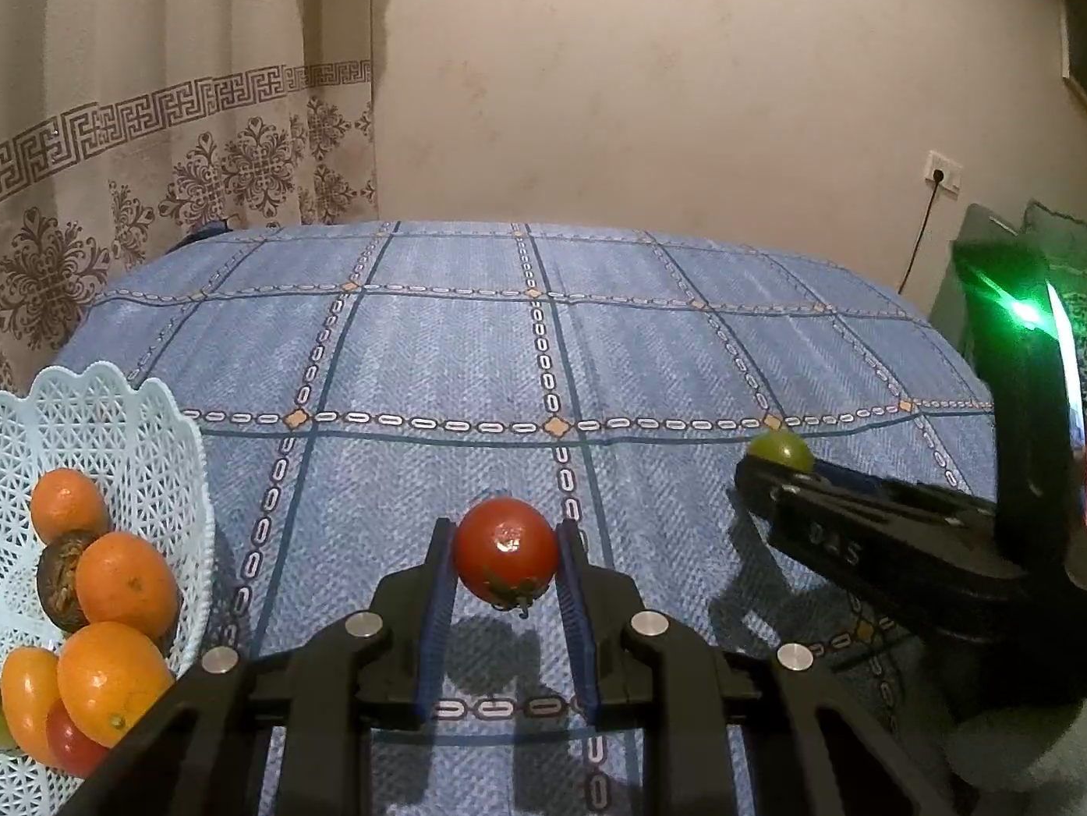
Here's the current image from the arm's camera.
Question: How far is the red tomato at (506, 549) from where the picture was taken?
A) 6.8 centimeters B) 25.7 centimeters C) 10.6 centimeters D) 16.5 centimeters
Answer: C) 10.6 centimeters

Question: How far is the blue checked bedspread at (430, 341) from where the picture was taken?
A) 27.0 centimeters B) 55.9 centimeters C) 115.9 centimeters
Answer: A) 27.0 centimeters

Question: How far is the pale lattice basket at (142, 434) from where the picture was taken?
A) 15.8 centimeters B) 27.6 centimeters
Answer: A) 15.8 centimeters

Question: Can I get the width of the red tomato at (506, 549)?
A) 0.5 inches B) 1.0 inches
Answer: B) 1.0 inches

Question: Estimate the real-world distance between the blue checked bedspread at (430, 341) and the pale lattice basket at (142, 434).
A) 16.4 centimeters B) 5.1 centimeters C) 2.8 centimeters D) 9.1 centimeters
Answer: A) 16.4 centimeters

